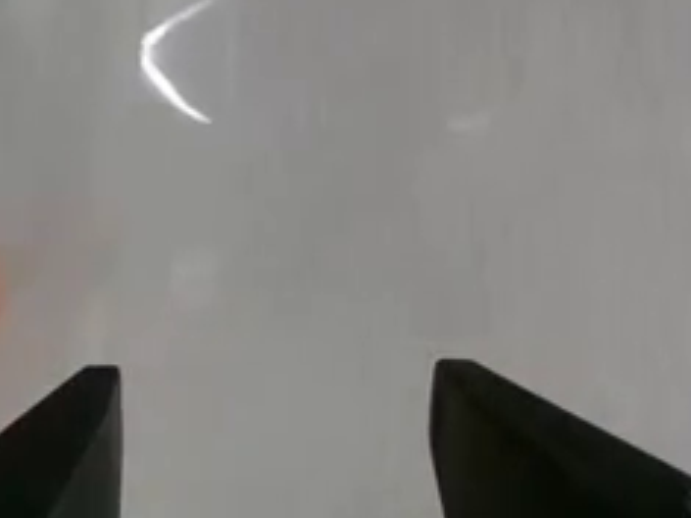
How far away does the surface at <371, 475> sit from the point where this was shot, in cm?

Roughly 23.1 cm from the viewpoint.

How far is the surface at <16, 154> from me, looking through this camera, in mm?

Looks like 253 mm.

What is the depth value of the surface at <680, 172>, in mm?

Maybe 280 mm.

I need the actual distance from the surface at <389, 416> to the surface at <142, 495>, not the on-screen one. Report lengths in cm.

Approximately 6.2 cm.

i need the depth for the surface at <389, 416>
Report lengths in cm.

The camera is 23.8 cm from the surface at <389, 416>.

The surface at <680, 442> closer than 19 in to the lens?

yes

